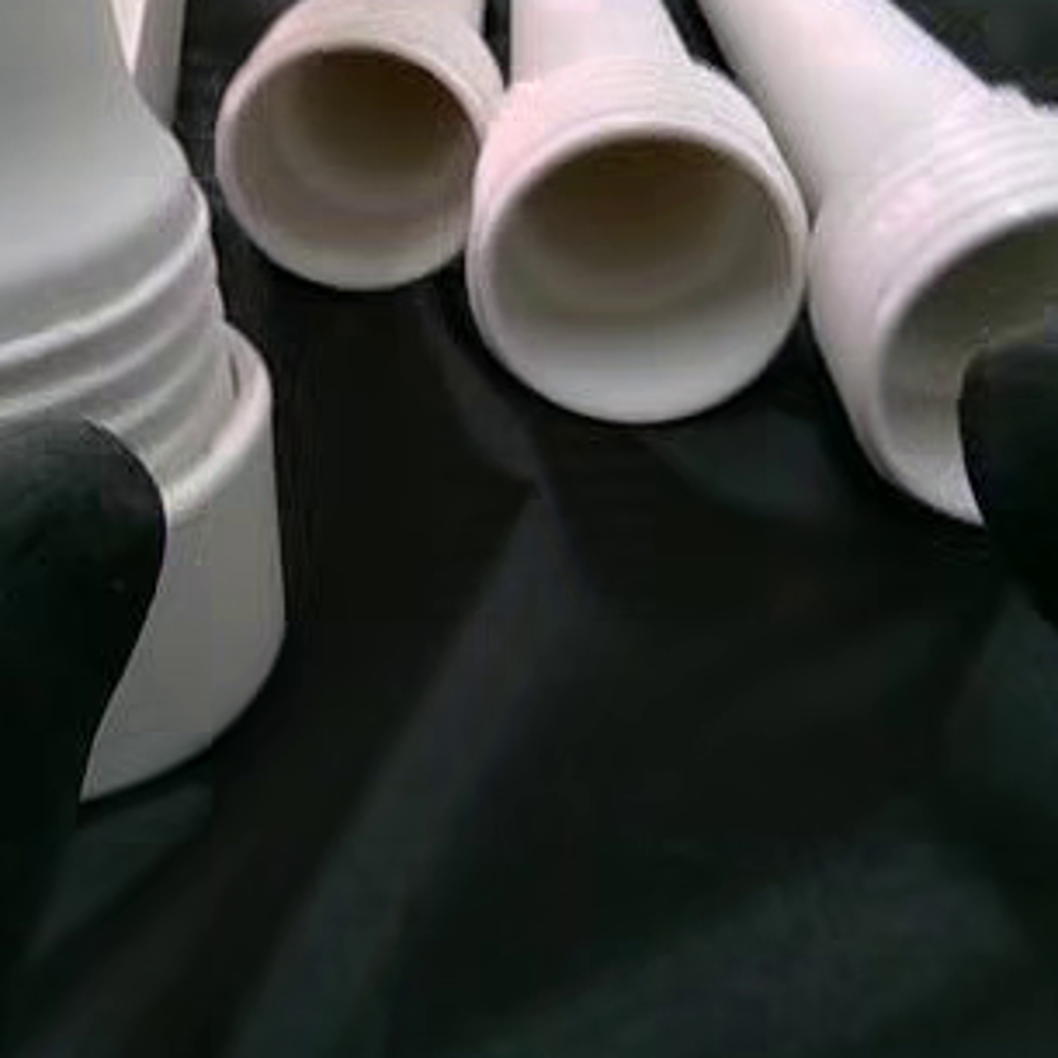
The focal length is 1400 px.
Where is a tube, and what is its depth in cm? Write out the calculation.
Pixel: (622, 272)
Opposite edges: (501, 109), (770, 138)
Size in pixels = sqrt((770 - 501)^2 + (138 - 109)^2) = 271 px
Actual size ≈ 4.4 cm
Depth = focal length * actual size / size in pixels = 1400 * 4.4 / 271 = 22.7 cm
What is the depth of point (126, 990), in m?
0.136
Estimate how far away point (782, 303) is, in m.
0.220
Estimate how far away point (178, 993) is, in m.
0.135
